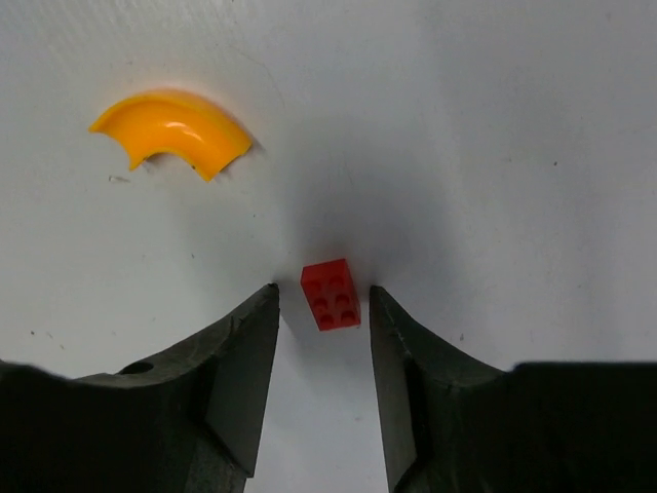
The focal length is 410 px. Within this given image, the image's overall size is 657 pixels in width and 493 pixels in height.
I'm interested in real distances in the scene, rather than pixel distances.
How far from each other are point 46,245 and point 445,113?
145 mm

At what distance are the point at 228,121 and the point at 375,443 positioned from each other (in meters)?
0.170

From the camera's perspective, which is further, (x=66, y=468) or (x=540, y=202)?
(x=540, y=202)

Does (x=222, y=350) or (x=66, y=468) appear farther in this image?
(x=222, y=350)

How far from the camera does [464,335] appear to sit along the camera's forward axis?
0.527 ft

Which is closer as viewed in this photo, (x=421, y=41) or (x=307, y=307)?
(x=421, y=41)

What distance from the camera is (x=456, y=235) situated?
0.446 ft

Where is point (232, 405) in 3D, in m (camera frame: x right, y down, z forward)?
(-0.022, 0.034, 0.086)

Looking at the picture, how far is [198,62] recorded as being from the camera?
109 millimetres

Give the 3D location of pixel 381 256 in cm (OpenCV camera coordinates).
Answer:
(1.6, 0.4, 14.2)

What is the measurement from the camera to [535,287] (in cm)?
14.6

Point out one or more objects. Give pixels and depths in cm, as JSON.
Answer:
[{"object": "red brick", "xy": [331, 294], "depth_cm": 14.2}, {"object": "orange curve", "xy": [171, 125], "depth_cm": 11.3}]

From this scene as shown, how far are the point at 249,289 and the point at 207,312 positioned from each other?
0.073 feet

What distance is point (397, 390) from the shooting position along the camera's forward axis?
0.233 feet

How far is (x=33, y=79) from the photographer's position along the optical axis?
0.113 metres

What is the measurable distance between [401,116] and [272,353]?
0.289 feet

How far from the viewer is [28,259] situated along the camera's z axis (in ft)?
0.488

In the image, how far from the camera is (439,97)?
0.112 m
